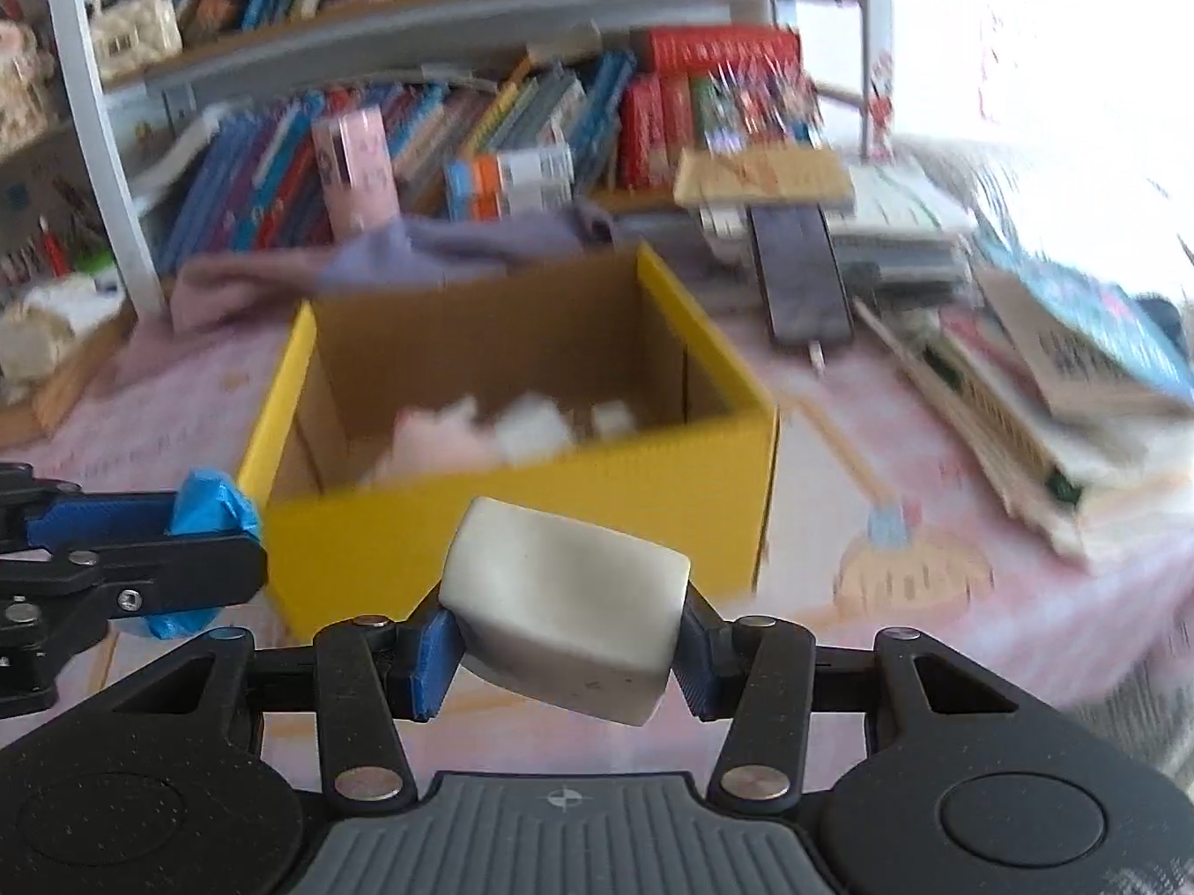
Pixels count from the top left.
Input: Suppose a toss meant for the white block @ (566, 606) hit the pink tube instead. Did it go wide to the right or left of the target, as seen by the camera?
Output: left
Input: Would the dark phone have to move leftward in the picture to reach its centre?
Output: yes
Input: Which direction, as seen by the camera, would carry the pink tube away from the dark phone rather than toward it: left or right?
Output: left
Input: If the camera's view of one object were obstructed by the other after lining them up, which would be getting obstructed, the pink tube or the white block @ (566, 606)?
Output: the pink tube
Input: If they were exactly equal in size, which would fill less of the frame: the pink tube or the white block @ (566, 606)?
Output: the pink tube
